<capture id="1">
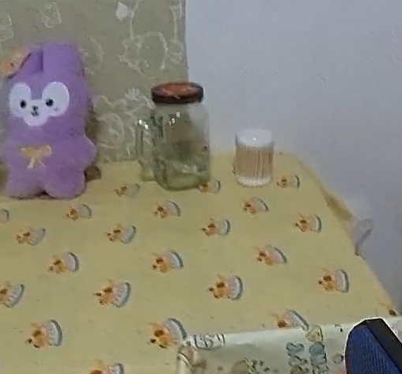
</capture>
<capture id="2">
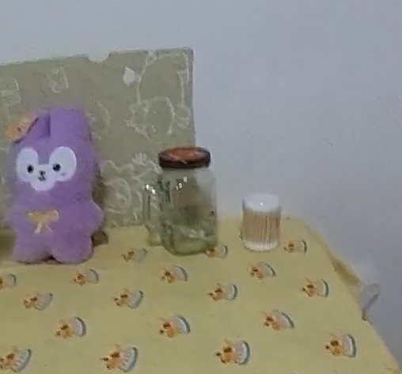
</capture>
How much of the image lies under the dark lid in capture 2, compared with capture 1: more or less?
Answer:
Less.
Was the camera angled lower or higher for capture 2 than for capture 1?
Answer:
Higher.
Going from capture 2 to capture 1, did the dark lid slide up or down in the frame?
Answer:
Up.
